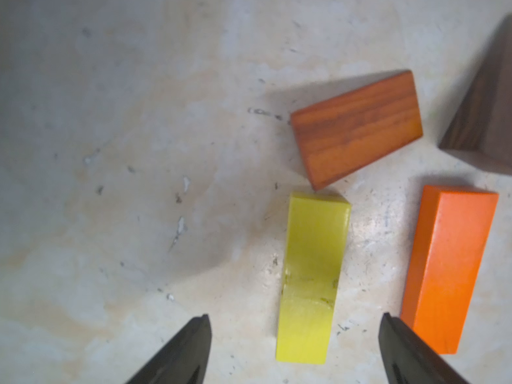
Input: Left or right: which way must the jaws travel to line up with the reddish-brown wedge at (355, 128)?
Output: right
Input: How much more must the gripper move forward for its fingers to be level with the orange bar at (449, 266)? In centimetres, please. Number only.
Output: 2
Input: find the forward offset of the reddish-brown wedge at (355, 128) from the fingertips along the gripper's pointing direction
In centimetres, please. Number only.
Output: 3
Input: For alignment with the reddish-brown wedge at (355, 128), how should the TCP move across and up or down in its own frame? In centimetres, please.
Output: right by 3 and up by 7
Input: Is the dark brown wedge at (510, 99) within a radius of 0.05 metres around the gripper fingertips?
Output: no
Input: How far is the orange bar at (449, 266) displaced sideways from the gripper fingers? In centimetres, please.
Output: right by 8
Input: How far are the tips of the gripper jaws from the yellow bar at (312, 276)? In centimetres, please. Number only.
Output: 2
